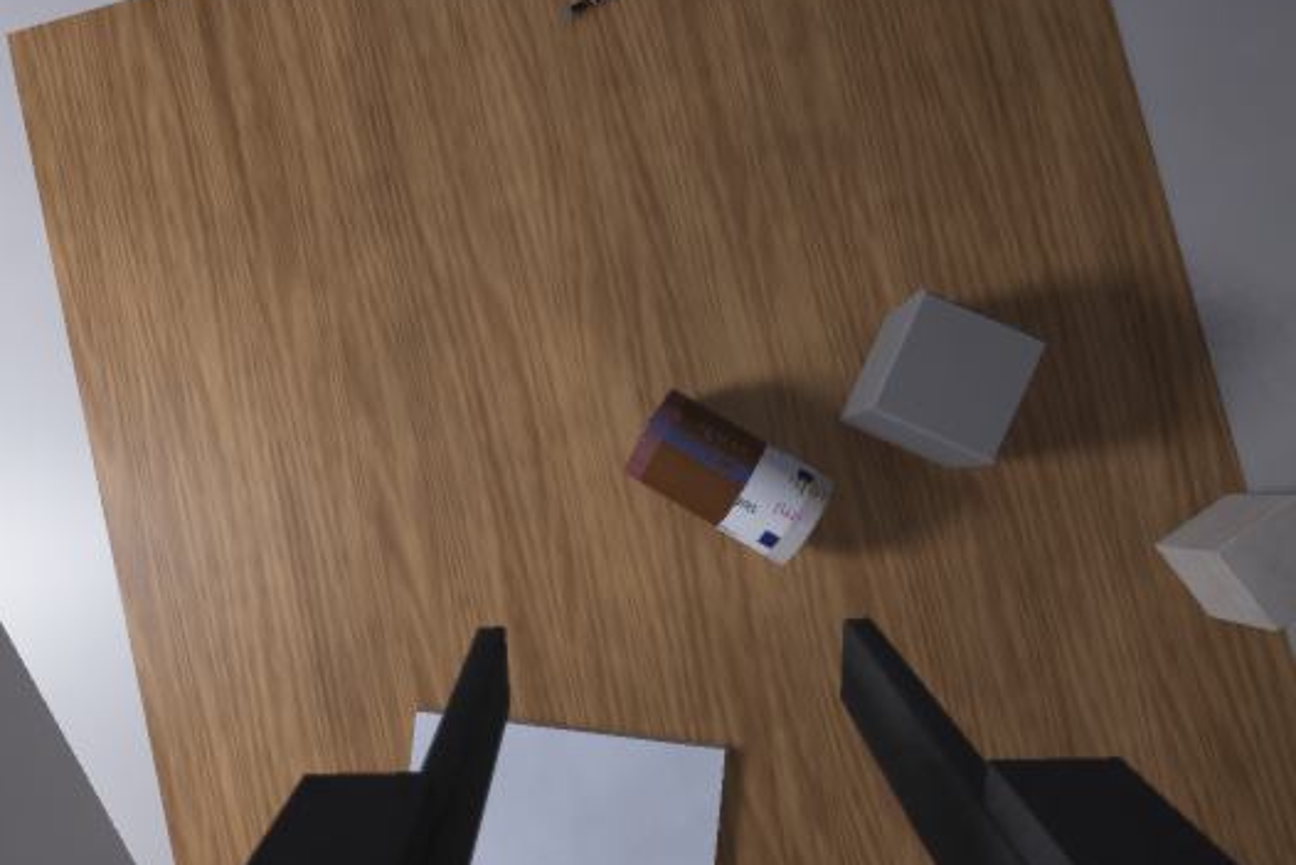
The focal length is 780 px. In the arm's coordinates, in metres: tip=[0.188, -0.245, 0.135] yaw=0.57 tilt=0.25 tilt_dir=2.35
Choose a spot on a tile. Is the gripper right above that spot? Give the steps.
Tile: at (590, 844)
Where the gripper would land: (667, 583)
Offset right in the picture ≈ -0.029 m
Offset up in the picture ≈ -0.090 m
Picture right, in the arm's axes = (cos(yaw), sin(yaw)) = (cos(0.57), sin(0.57)) = (0.842, 0.540)
Picture up, in the arm's axes = (-sin(yaw), cos(yaw)) = (-0.540, 0.842)
Move = offset right · picture right + offset up · picture up = -0.029 · (0.842, 0.540) + (-0.090) · (-0.540, 0.842) = (0.024, -0.091) m
New position = tip + move = (0.188, -0.245) + (0.024, -0.091) = (0.212, -0.336) m
Length of the move = √(0.024² + (-0.091)²) = 0.094 m
Lined up (within 0.02 m)? 0.094 ≥ 0.02, so no
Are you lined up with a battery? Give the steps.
Battery: at (728, 476)
Where the gripper would land: (667, 583)
Offset right in the picture ≈ 0.020 m
Offset up in the picture ≈ 0.037 m
Picture right, in the arm's axes = (cos(yaw), sin(yaw)) = (cos(0.57), sin(0.57)) = (0.842, 0.540)
Picture up, in the arm's axes = (-sin(yaw), cos(yaw)) = (-0.540, 0.842)
Move = offset right · picture right + offset up · picture up = 0.020 · (0.842, 0.540) + 0.037 · (-0.540, 0.842) = (-0.003, 0.042) m
New position = tip + move = (0.188, -0.245) + (-0.003, 0.042) = (0.185, -0.203) m
Length of the move = √((-0.003)² + 0.042²) = 0.042 m
Lined up (within 0.02 m)? 0.042 ≥ 0.02, so no
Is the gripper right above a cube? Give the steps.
Cube: at (1240, 558)
Where the gripper would land: (667, 583)
Offset right in the picture ≈ 0.174 m
Offset up in the picture ≈ 0.008 m
Picture right, in the arm's axes = (cos(yaw), sin(yaw)) = (cos(0.57), sin(0.57)) = (0.842, 0.540)
Picture up, in the arm's axes = (-sin(yaw), cos(yaw)) = (-0.540, 0.842)
Move = offset right · picture right + offset up · picture up = 0.174 · (0.842, 0.540) + 0.008 · (-0.540, 0.842) = (0.142, 0.101) m
New position = tip + move = (0.188, -0.245) + (0.142, 0.101) = (0.330, -0.144) m
Length of the move = √(0.142² + 0.101²) = 0.174 m
Lined up (within 0.02 m)? 0.174 ≥ 0.02, so no
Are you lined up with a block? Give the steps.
Block: at (944, 380)
Where the gripper would land: (667, 583)
Offset right in the picture ≈ 0.085 m
Offset up in the picture ≈ 0.063 m
Picture right, in the arm's axes = (cos(yaw), sin(yaw)) = (cos(0.57), sin(0.57)) = (0.842, 0.540)
Picture up, in the arm's axes = (-sin(yaw), cos(yaw)) = (-0.540, 0.842)
Move = offset right · picture right + offset up · picture up = 0.085 · (0.842, 0.540) + 0.063 · (-0.540, 0.842) = (0.038, 0.099) m
New position = tip + move = (0.188, -0.245) + (0.038, 0.099) = (0.226, -0.146) m
Length of the move = √(0.038² + 0.099²) = 0.106 m
Lined up (within 0.02 m)? 0.106 ≥ 0.02, so no
